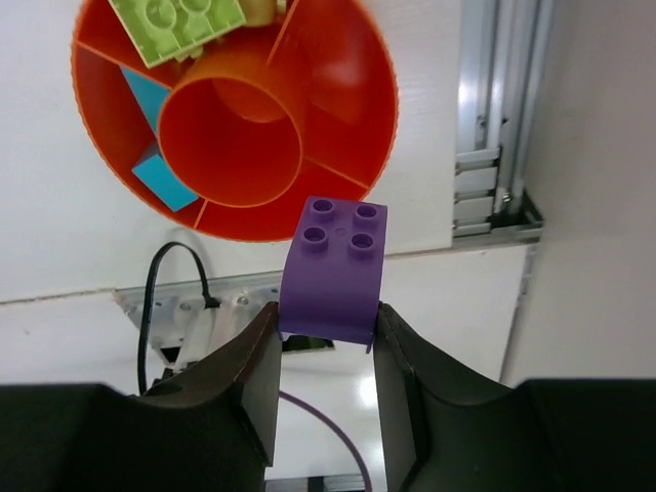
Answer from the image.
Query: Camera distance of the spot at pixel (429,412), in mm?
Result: Approximately 61 mm.
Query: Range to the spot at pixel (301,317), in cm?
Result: It's about 13.4 cm away.
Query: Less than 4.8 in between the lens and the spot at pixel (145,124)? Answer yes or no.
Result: No
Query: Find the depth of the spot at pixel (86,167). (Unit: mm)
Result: That's 309 mm.
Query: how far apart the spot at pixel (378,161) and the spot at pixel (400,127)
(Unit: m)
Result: 0.095 m
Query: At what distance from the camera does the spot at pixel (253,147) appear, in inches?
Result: The spot at pixel (253,147) sits about 8.5 in away.
